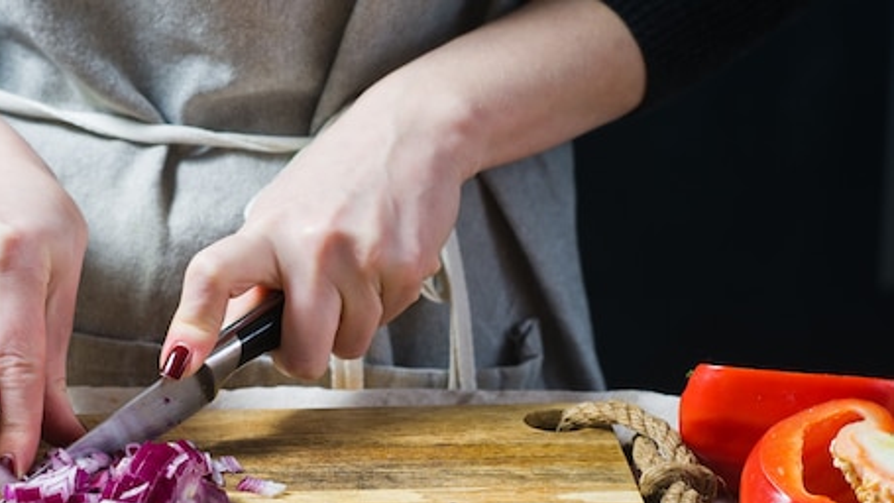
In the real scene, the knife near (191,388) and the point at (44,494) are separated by 10.1 cm, point to point.
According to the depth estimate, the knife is 103.8 cm from the camera.
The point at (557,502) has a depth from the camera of 99.0 cm.
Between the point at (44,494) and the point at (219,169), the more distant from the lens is the point at (219,169).
